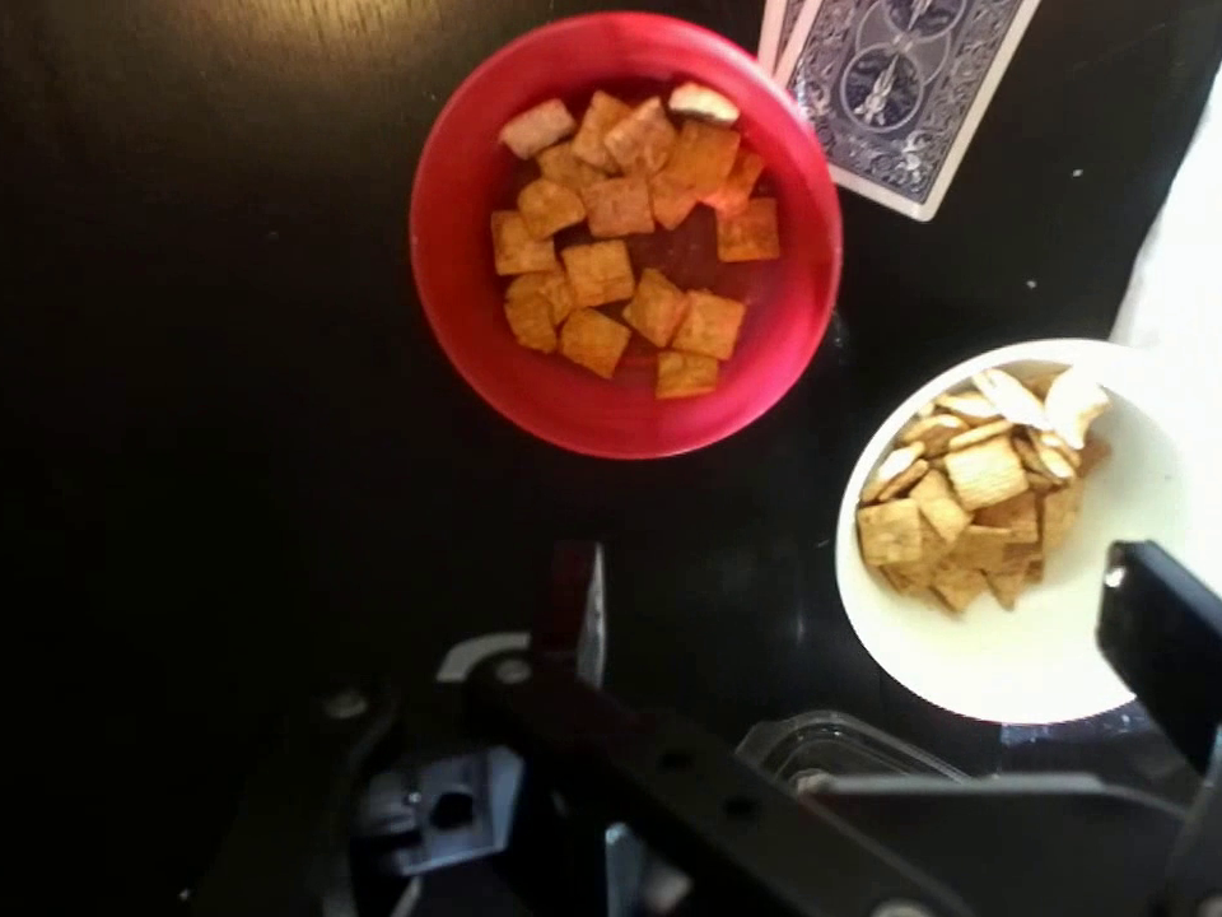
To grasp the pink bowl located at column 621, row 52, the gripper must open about 11.7 cm.
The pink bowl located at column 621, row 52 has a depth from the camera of 26.2 cm.
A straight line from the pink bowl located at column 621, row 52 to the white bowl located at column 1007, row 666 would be 21.5 cm long.
